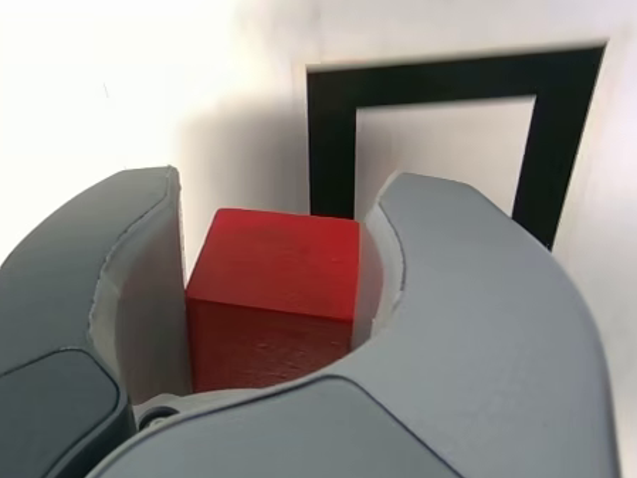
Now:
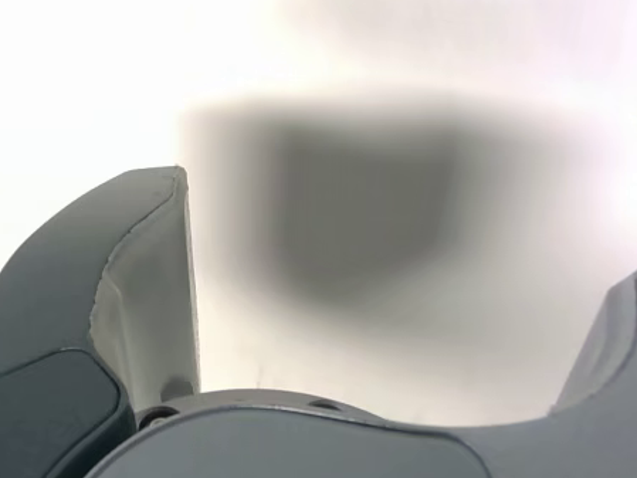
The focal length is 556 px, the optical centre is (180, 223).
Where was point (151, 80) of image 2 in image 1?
out of view
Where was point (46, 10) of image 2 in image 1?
out of view
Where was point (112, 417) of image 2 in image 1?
on the gripper
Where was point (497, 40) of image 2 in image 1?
out of view
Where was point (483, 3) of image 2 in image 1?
out of view
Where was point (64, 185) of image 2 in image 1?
out of view
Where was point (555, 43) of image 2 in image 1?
out of view
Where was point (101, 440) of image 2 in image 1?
on the gripper
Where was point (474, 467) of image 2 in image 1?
on the gripper
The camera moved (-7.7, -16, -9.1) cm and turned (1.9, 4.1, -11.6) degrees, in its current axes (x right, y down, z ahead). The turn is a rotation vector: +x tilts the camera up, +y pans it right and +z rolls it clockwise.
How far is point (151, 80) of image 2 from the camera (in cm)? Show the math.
In image 1: out of view, so can't triangulate
Depth ≈ 22.8 cm
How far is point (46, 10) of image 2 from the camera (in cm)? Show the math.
In image 1: out of view, so can't triangulate
Depth ≈ 22.3 cm
